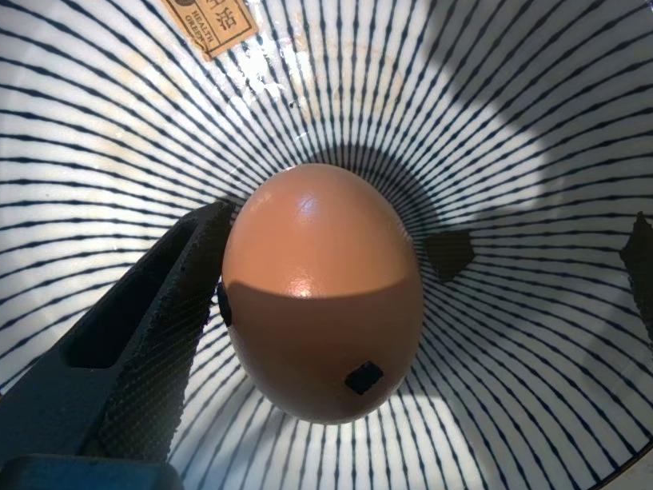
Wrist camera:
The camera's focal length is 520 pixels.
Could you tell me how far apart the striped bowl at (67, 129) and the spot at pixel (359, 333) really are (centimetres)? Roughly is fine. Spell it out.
eight centimetres
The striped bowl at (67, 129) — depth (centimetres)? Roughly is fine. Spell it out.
twelve centimetres
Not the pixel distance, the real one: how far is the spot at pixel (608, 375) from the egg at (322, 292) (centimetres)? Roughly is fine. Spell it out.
nine centimetres
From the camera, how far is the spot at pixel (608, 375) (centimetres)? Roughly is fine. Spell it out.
thirteen centimetres
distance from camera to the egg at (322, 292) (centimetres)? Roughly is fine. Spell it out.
nine centimetres
